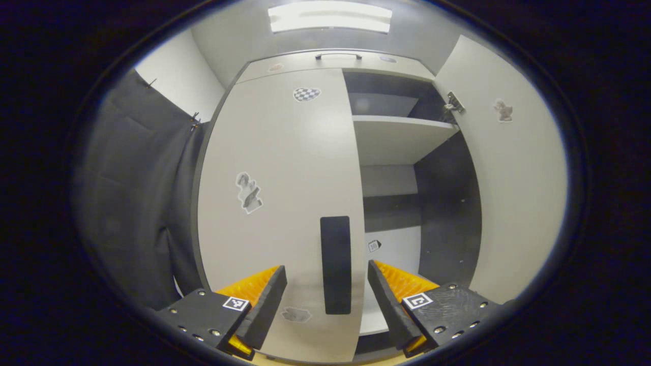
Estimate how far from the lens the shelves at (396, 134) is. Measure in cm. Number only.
33.8
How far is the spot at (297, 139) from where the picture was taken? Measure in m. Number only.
0.243
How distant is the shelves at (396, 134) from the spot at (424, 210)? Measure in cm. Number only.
31.7
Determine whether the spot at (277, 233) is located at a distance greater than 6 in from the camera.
yes
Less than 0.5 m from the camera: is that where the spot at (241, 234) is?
yes
